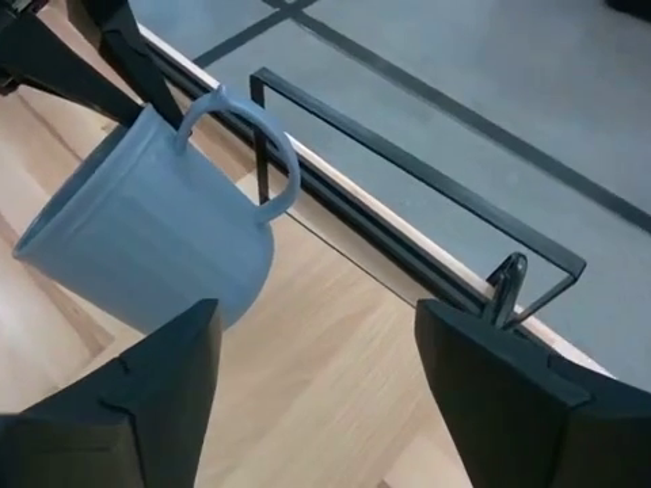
> To slide the blue-grey mug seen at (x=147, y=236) toward the centre of the photo, which side of it should you push on, left or right?
a: left b: right
a: left
> For a person standing where the camera is and facing the same way, which hand, left or right, is nearer to the handle?
a: left b: right
a: left
> Which direction, left or right, would a camera pan that heads toward the blue-grey mug?
a: right b: left
b: left
